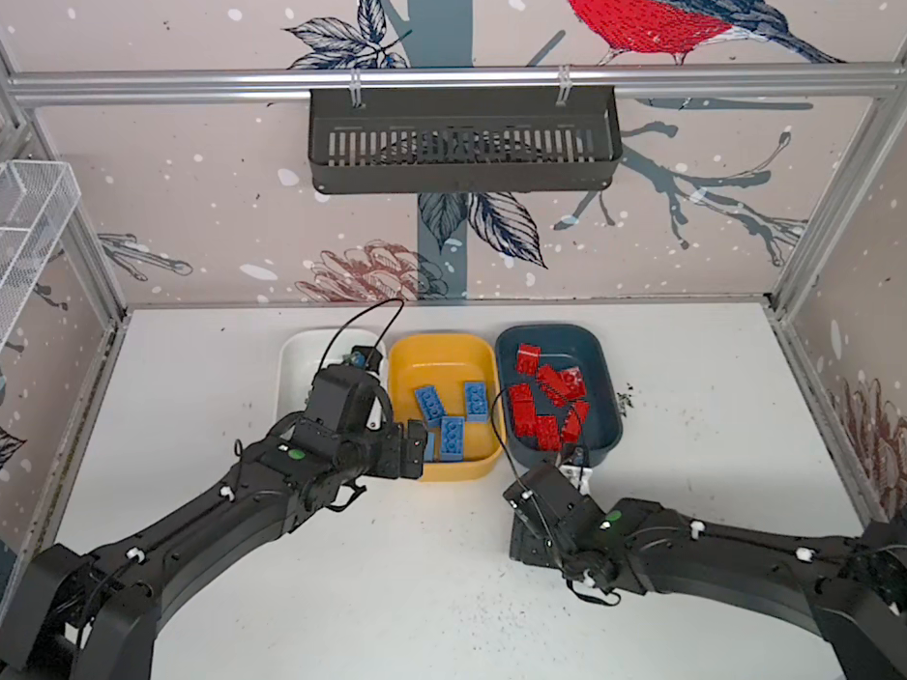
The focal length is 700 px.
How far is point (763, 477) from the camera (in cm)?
101.2
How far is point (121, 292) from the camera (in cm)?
125.5
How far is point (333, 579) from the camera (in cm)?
91.9
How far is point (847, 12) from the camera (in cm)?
89.7
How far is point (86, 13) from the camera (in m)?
0.901
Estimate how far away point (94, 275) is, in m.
1.194
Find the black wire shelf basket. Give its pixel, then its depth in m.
(410, 141), 1.081 m
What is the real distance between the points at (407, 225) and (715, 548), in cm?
74.1
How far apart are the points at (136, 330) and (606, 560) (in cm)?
91.0
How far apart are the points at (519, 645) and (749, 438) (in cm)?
48.4
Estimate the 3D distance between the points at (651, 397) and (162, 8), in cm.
88.3
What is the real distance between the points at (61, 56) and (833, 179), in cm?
112.7
